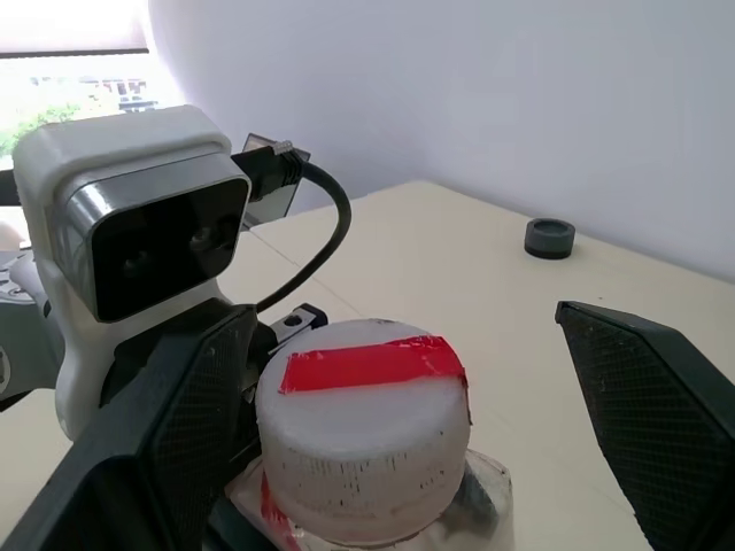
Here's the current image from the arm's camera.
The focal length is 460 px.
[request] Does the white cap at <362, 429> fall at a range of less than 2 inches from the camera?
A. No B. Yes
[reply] A.
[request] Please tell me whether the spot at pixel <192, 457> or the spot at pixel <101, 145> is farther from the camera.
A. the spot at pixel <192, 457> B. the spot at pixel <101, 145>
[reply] B.
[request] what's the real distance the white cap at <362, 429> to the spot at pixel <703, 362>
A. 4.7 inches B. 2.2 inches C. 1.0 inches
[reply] B.
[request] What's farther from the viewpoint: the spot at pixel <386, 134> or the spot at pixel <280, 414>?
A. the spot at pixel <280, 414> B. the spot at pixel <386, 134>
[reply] B.
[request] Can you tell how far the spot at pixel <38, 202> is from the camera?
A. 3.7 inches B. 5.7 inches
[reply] A.
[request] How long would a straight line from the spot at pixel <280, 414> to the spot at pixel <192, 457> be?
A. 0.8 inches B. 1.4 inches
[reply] A.
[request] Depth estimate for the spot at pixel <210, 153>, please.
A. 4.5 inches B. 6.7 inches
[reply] A.
